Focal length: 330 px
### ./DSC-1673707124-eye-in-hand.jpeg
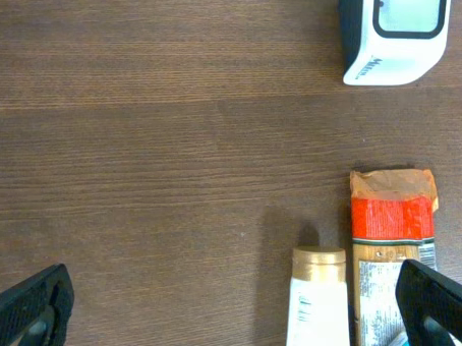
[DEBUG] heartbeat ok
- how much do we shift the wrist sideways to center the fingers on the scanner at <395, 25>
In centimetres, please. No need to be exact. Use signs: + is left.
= -15
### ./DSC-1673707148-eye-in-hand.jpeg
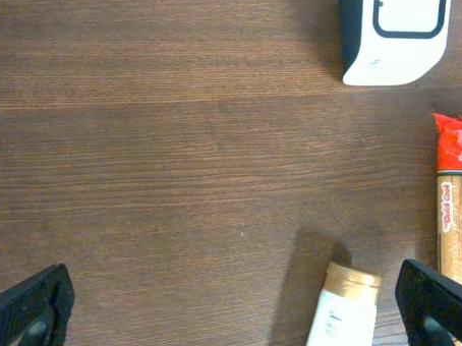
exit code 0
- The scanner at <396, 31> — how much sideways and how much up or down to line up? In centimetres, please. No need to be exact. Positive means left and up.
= -15, +5
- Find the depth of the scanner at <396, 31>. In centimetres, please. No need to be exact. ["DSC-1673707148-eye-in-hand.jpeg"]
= 31
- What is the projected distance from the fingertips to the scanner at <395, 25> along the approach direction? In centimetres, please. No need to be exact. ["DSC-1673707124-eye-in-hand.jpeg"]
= 26
